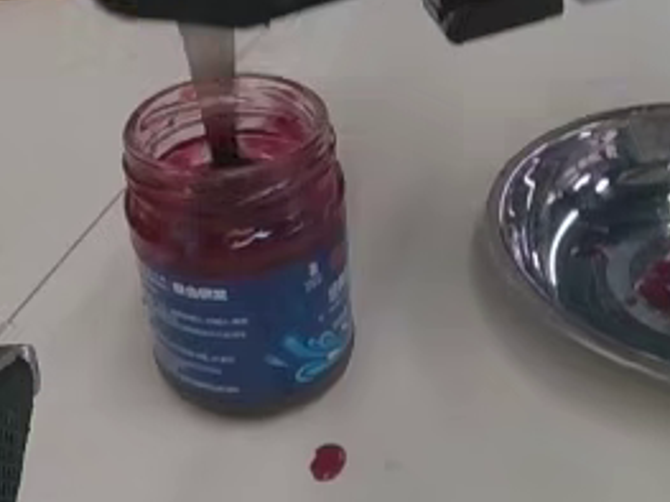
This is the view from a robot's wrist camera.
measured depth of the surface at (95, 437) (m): 0.281
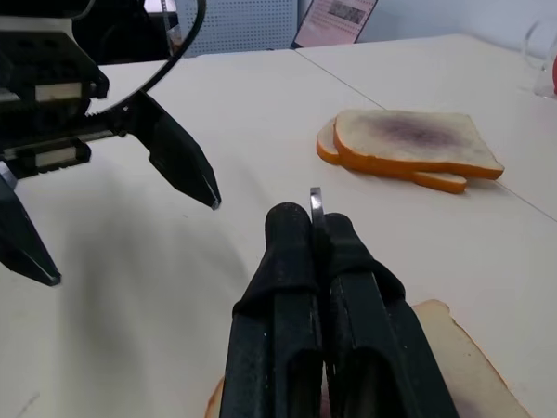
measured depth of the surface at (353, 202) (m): 0.290
